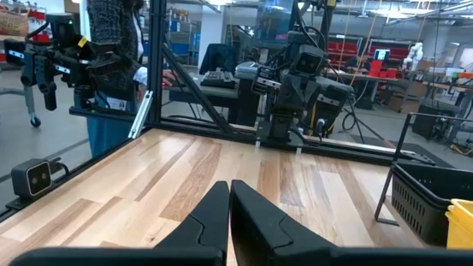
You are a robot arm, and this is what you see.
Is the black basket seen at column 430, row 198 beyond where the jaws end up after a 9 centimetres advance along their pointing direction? Yes.
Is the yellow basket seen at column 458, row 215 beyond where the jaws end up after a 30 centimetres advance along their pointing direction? No.
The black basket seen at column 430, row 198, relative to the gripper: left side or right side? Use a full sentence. With the gripper as reference, the black basket seen at column 430, row 198 sits to the right.
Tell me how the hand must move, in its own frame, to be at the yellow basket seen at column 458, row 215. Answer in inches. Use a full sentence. In the tool frame, the offset from the fingertips to the yellow basket seen at column 458, row 215 is 9.6 inches to the right, 4.1 inches down and 5.3 inches forward.
